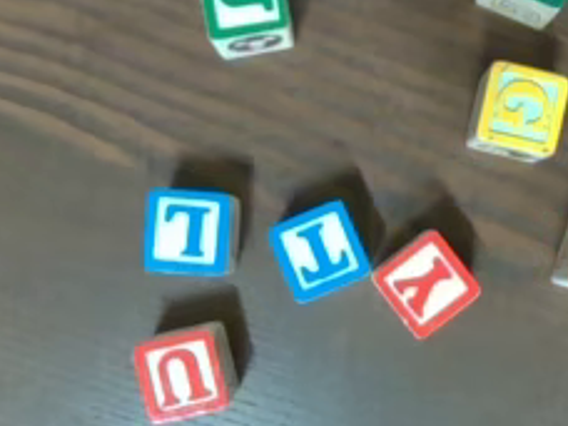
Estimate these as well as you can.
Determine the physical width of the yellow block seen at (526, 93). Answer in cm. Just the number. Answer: 3.1
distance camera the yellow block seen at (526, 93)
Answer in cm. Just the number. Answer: 30.0
